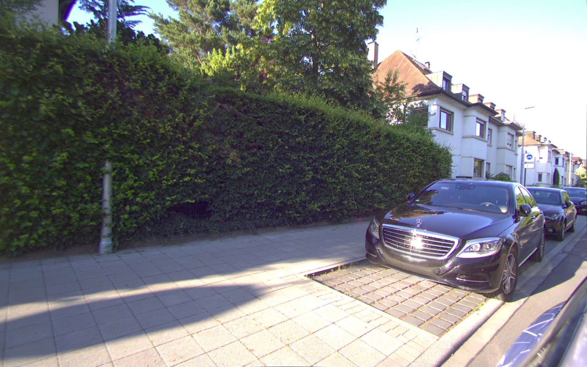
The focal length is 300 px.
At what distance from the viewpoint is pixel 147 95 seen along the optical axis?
15.9 feet

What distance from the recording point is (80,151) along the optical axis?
4374 mm

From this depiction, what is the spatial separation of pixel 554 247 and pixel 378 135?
5019 millimetres

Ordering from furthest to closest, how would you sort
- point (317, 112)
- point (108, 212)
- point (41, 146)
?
point (317, 112), point (108, 212), point (41, 146)

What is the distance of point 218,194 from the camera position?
603 cm

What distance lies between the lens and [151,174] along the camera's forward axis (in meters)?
4.89

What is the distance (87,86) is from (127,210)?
6.06ft

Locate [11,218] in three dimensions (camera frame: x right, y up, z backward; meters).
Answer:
(-3.65, -0.49, -3.98)

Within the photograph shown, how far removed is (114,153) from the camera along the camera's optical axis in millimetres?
4536

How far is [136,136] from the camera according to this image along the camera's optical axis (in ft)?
15.9

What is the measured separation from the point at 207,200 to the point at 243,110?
6.23 feet

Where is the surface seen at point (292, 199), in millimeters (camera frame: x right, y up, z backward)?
(60, -446, -7127)

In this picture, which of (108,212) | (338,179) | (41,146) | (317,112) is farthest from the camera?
(338,179)

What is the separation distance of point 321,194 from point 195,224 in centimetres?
335

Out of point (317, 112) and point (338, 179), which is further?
point (338, 179)

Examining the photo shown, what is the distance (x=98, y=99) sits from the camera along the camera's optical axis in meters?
4.45

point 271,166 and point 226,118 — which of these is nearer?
point 226,118

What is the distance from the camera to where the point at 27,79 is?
386cm

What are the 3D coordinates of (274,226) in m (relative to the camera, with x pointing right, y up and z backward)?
(-0.36, -1.04, -7.10)

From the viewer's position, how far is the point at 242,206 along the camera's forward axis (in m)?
6.49

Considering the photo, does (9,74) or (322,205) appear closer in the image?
(9,74)

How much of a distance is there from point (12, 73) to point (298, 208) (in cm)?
543

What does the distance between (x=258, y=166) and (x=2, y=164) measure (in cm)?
397
